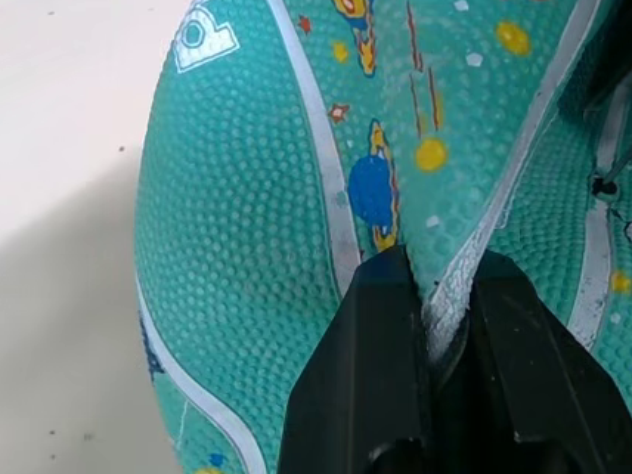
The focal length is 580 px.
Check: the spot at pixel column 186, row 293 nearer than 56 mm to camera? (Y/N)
N
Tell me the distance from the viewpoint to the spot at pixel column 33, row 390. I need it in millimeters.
207
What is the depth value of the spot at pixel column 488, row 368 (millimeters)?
65
